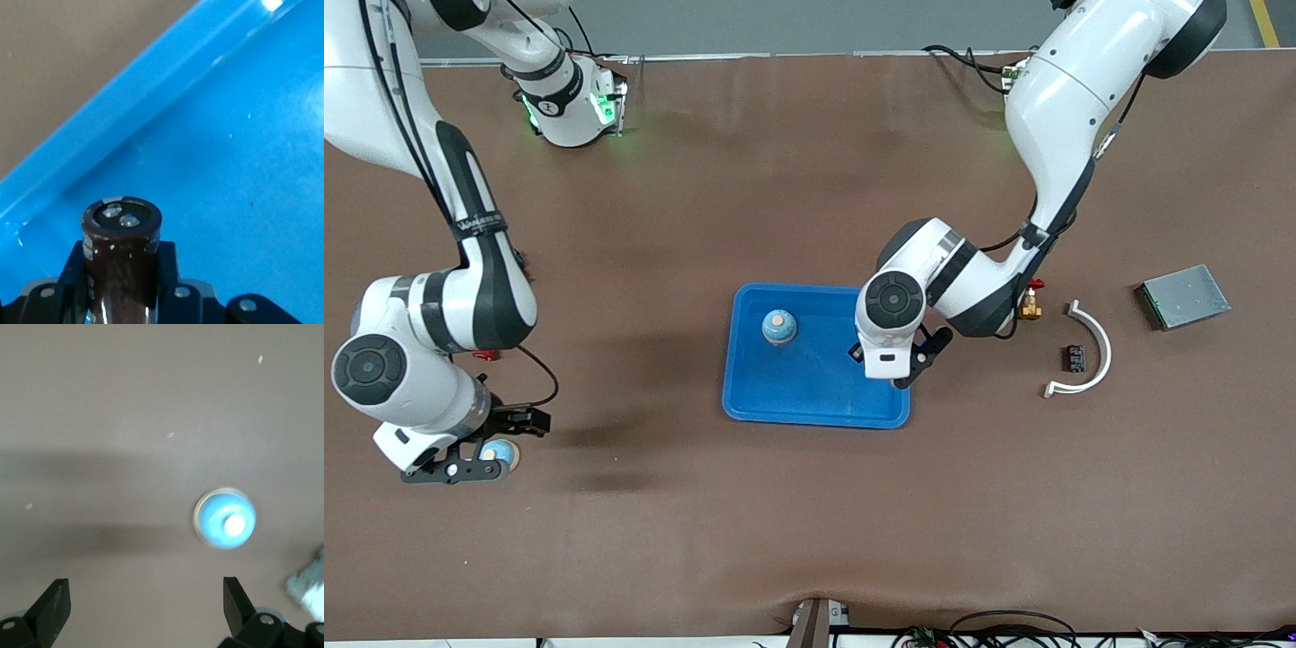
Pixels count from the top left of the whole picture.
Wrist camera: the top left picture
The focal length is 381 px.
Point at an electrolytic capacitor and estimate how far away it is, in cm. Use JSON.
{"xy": [121, 271], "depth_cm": 12.5}
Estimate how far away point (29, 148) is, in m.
0.202
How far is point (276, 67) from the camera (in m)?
0.165
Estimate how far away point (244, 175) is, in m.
0.180
